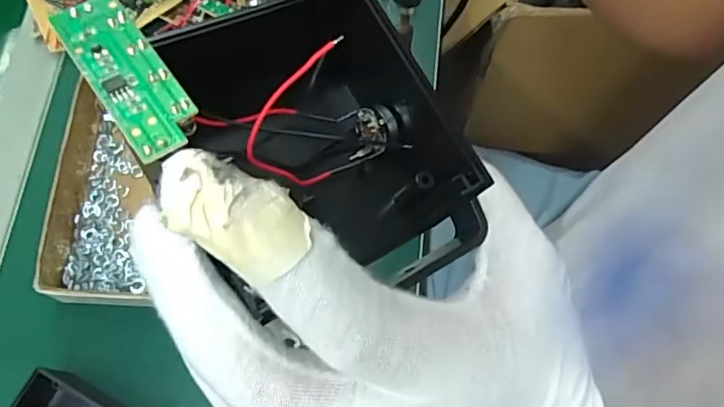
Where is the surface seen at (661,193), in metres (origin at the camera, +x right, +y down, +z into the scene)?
(0.167, -0.004, 0.305)

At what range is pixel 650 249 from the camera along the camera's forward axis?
0.29m

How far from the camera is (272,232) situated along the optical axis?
0.10 metres

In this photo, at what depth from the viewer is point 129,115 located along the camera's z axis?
123 mm

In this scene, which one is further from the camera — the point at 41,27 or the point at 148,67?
the point at 41,27

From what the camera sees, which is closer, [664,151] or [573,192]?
[664,151]

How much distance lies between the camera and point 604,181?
1.212 ft

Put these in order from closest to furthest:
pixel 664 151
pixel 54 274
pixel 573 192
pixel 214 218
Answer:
pixel 214 218, pixel 664 151, pixel 54 274, pixel 573 192

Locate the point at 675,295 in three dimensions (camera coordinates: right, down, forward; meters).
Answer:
(0.155, 0.047, 0.265)

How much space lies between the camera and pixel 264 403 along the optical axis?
0.12 metres

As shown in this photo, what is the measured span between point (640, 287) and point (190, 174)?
26.8cm

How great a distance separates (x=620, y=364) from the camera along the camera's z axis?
0.936ft

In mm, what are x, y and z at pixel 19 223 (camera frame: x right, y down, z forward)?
(-254, 16, 385)

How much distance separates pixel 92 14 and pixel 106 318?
0.962ft

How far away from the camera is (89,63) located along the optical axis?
5.04 inches

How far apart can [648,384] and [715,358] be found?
0.04 metres

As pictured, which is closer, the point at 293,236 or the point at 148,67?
the point at 293,236

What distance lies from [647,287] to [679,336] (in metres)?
0.04

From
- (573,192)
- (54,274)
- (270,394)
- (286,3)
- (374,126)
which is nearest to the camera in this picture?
(270,394)

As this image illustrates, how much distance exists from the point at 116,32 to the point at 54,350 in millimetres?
305

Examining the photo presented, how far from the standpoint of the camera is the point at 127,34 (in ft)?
0.44

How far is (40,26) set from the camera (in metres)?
0.43

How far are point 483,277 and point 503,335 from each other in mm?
24
